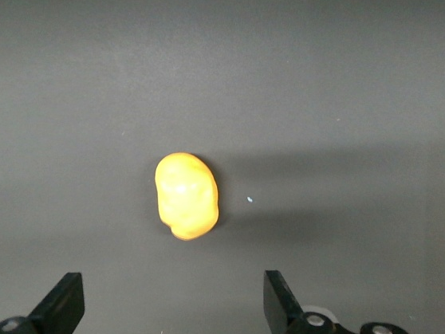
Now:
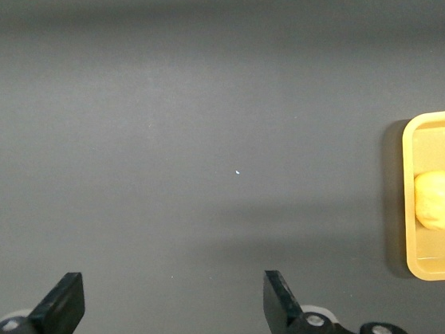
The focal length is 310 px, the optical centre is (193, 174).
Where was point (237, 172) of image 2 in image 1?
[249, 199]
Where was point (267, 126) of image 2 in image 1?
[295, 133]
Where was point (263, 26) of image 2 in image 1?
out of view
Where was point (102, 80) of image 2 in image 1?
[52, 68]
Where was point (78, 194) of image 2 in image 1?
[32, 226]
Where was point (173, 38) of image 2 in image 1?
[152, 0]
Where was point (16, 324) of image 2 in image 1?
on the gripper
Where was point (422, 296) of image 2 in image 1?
out of view
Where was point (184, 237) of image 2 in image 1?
[176, 285]
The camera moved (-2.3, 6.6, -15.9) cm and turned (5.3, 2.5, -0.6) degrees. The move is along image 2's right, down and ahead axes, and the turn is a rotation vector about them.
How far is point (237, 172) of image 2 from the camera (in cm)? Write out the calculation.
In image 1: (249, 199)
Lens distortion: small
Corrected for the turn = (249, 199) rotated by (-5.3, -2.5, 0.6) degrees = (235, 228)
Shift in y = 228 − 172 = 56 px
Pixels from centre = 228 − 174 = 54 px
Depth = (focal length × move down − pixels from centre × move ahead) ÷ shift = (310 × 6.6 − 54 × (-15.9)) ÷ 56 = (2046 − (-858.6)) ÷ 56 = 2904.6 ÷ 56 = 51.9 cm
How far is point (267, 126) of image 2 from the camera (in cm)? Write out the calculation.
In image 1: (295, 133)
Lens distortion: small
Corrected for the turn = (295, 133) rotated by (-5.3, -2.5, 0.6) degrees = (280, 163)
Shift in y = 163 − 126 = 37 px
Pixels from centre = 163 − 174 = -11 px
Depth = (focal length × move down − pixels from centre × move ahead) ÷ shift = (310 × 6.6 − (-11) × (-15.9)) ÷ 37 = (2046 − 174.9) ÷ 37 = 1871.1 ÷ 37 = 50.6 cm
